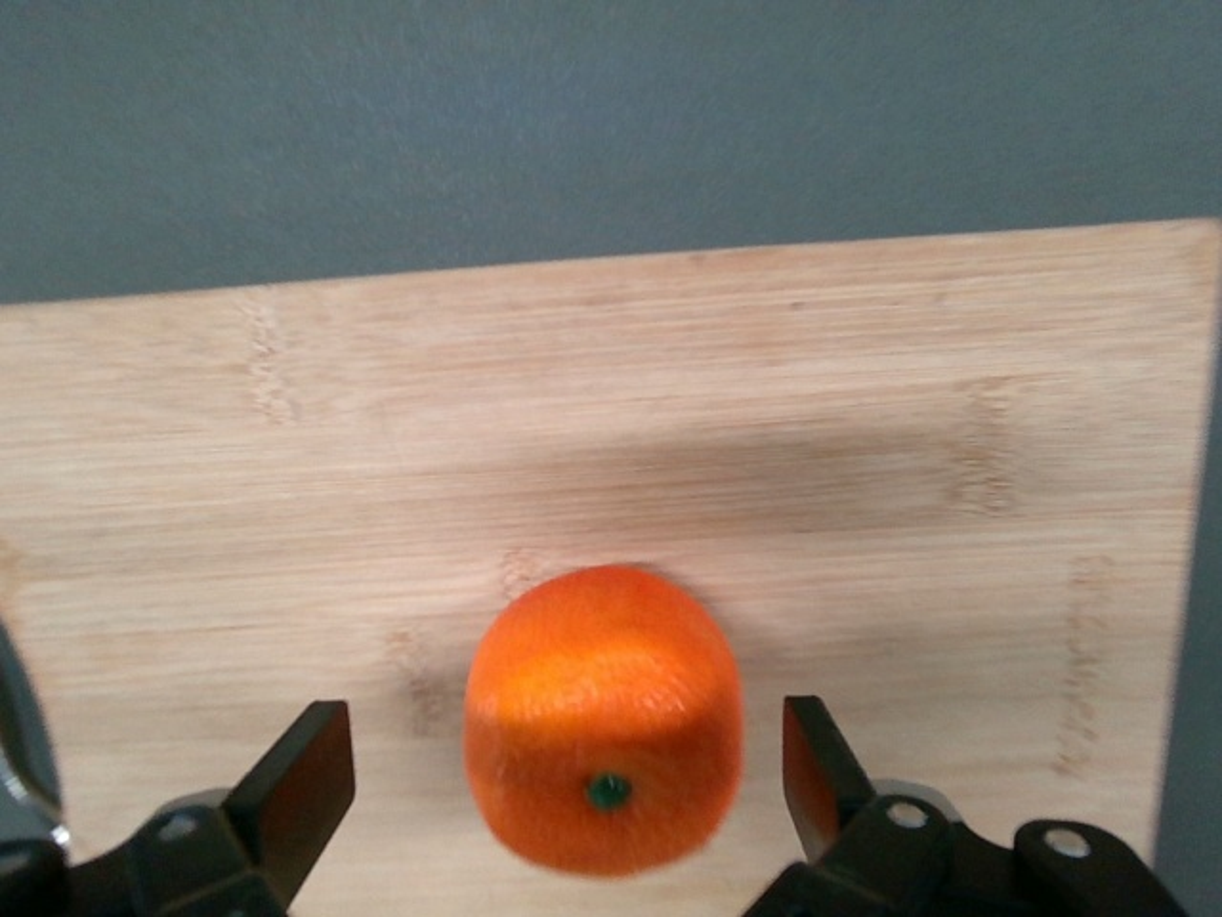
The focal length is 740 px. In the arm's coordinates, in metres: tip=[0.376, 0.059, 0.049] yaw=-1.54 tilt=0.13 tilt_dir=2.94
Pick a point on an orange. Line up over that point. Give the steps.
Orange: at (604, 692)
Where the gripper would land: (570, 746)
Offset right in the picture ≈ 0.009 m
Offset up in the picture ≈ 0.018 m
Picture right, in the arm's axes = (cos(yaw), sin(yaw)) = (cos(-1.54), sin(-1.54)) = (0.031, -1.000)
Picture up, in the arm's axes = (-sin(yaw), cos(yaw)) = (1.000, 0.031)
Move = offset right * picture right + offset up * picture up = 0.009 * (0.031, -1.000) + 0.018 * (1.000, 0.031) = (0.018, -0.008) m
New position = tip + move = (0.376, 0.059) + (0.018, -0.008) = (0.394, 0.051) m
Distance to move = sqrt(0.018^2 + (-0.008)^2) = 0.01970 m
Already lined up (within 0.02 m)? 0.01970 < 0.02, so yes
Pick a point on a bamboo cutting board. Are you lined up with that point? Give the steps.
Bamboo cutting board: at (909, 457)
Where the gripper would land: (570, 746)
Offset right in the picture ≈ 0.087 m
Offset up in the picture ≈ 0.055 m
Picture right, in the arm's axes = (cos(yaw), sin(yaw)) = (cos(-1.54), sin(-1.54)) = (0.031, -1.000)
Picture up, in the arm's axes = (-sin(yaw), cos(yaw)) = (1.000, 0.031)
Move = offset right * picture right + offset up * picture up = 0.087 * (0.031, -1.000) + 0.055 * (1.000, 0.031) = (0.058, -0.085) m
New position = tip + move = (0.376, 0.059) + (0.058, -0.085) = (0.434, -0.026) m
Distance to move = sqrt(0.058^2 + (-0.085)^2) = 0.103 m
Lined up (within 0.02 m)? 0.103 >= 0.02, so no
